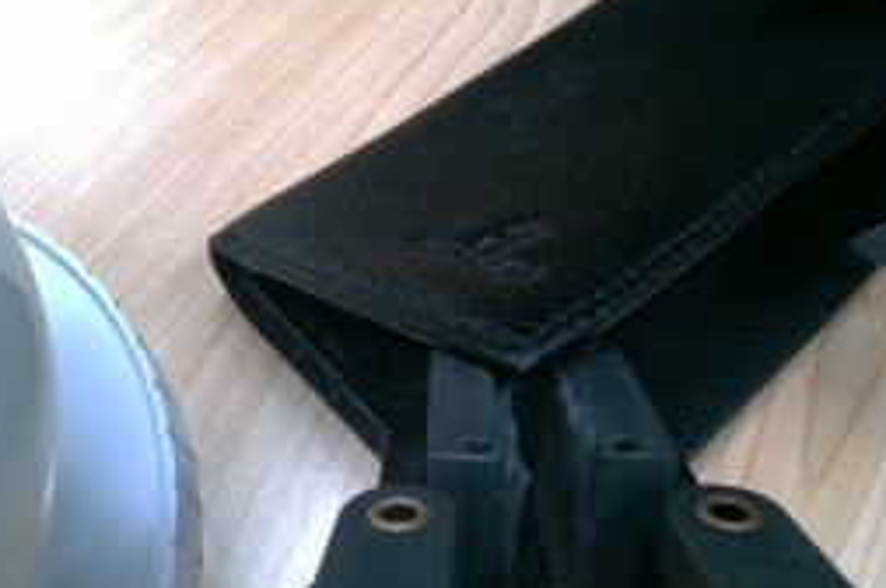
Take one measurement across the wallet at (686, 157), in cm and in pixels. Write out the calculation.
Real span ≈ 9.0 cm
Edges: (593, 6), (800, 343)
Apparent span = √((800 - 593)² + (343 - 6)²) = 395 px
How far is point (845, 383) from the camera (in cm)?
16.4
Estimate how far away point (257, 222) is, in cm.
14.3
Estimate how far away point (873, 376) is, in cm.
16.6
